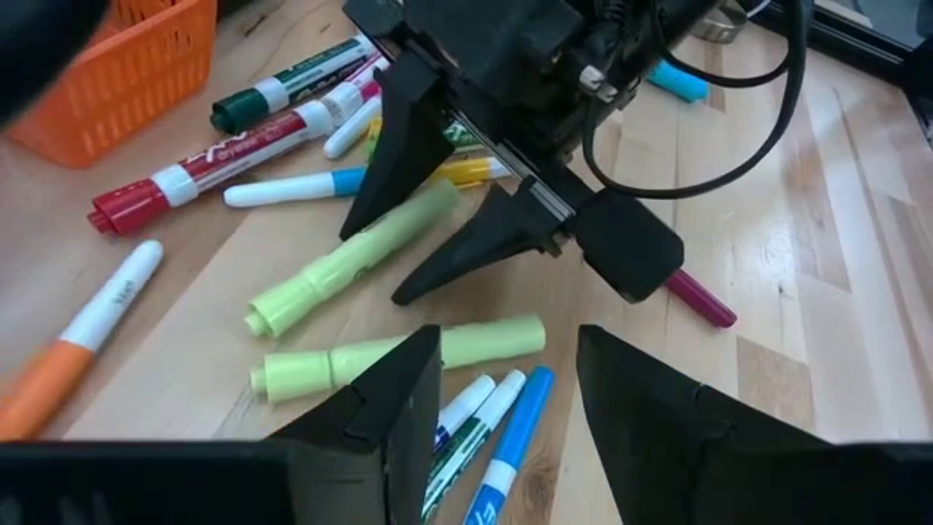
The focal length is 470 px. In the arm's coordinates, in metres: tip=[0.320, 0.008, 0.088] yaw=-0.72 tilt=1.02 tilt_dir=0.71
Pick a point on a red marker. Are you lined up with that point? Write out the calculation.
Red marker: pixel (220, 162)
Spot straight below the gripper: (445, 458)
Gap right in the image ~ -0.113 m
Gap up in the image ~ 0.119 m
Image right, in the arm's axes = (cos(yaw), sin(yaw)) = (cos(-0.72), sin(-0.72)) = (0.752, -0.659)
Image up, in the arm's axes = (-sin(yaw), cos(yaw)) = (0.659, 0.752)
Move = gap right * image right + gap up * image up = -0.113 * (0.752, -0.659) + 0.119 * (0.659, 0.752) = (-0.007, 0.164) m
Goal = tip + move = (0.320, 0.008) + (-0.007, 0.164) = (0.313, 0.172) m
Distance to move = sqrt((-0.007)**2 + 0.164**2) = 0.164 m
Lined up (within 0.02 m)? 0.164 >= 0.02, so no
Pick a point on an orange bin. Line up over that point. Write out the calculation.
Orange bin: pixel (110, 73)
Spot straight below the gripper: (445, 458)
Gap right in the image ~ -0.154 m
Gap up in the image ~ 0.131 m
Image right, in the arm's axes = (cos(yaw), sin(yaw)) = (cos(-0.72), sin(-0.72)) = (0.752, -0.659)
Image up, in the arm's axes = (-sin(yaw), cos(yaw)) = (0.659, 0.752)
Move = gap right * image right + gap up * image up = -0.154 * (0.752, -0.659) + 0.131 * (0.659, 0.752) = (-0.029, 0.200) m
Goal = tip + move = (0.320, 0.008) + (-0.029, 0.200) = (0.291, 0.208) m
Distance to move = sqrt((-0.029)**2 + 0.200**2) = 0.202 m
Lined up already (within 0.02 m)? 0.202 >= 0.02, so no
